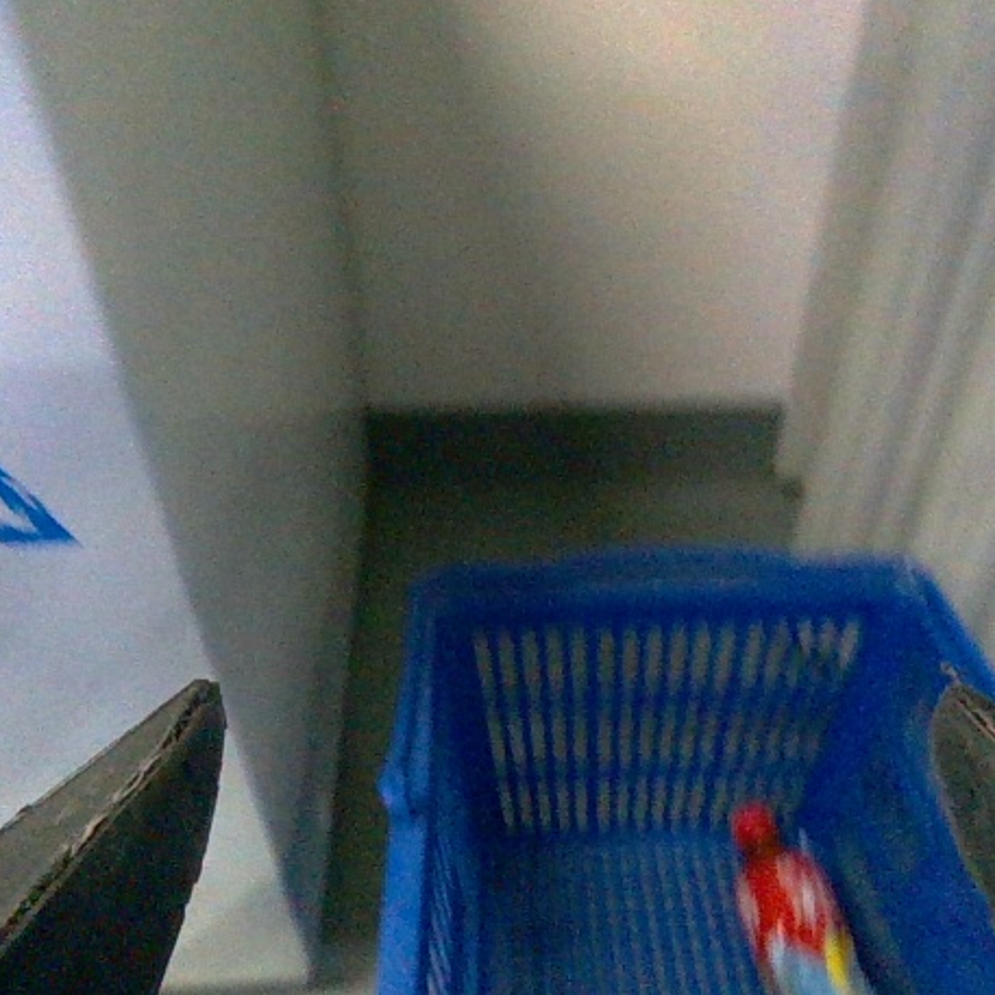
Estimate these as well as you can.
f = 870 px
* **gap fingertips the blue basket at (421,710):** 14.9 inches.
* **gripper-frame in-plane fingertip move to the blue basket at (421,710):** Left: 2.0 inches; down: 9.9 inches.
